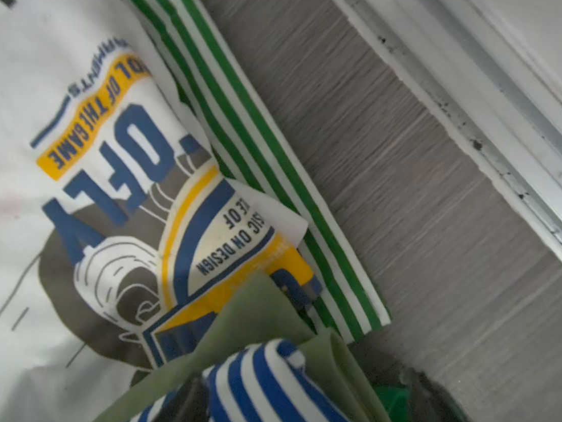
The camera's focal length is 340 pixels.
### Tell me the depth offset from the spot at pixel (518, 319) to the spot at pixel (25, 400). I need it in millimetres. No need to be exact. Say it as you would aloud.
Twenty-six millimetres.

### Looking at this photo, is the spot at pixel (501, 52) or the spot at pixel (110, 402) farther from where the picture was taken?
The spot at pixel (110, 402).

### How far is the spot at pixel (312, 32) from where the picture was taken? I need it in millimetres. No need to be exact. Say it as you would aloud.
One hundred fifty-eight millimetres.

### What's the length of the vector from the spot at pixel (330, 95) to the spot at pixel (153, 150)? I need it in millimetres. No need to be exact. Say it as you would aloud.
Eighty-one millimetres.

### How much further from the camera does the spot at pixel (330, 95) appear to be than the spot at pixel (153, 150)? I need it in millimetres. No need to be exact. Say it as you would aloud.
Twenty-three millimetres.

### Distance, the spot at pixel (110, 402) to the spot at pixel (501, 52)? I need it in millimetres. No need to be exact. Say it as you would aloud.
Two hundred twenty-six millimetres.

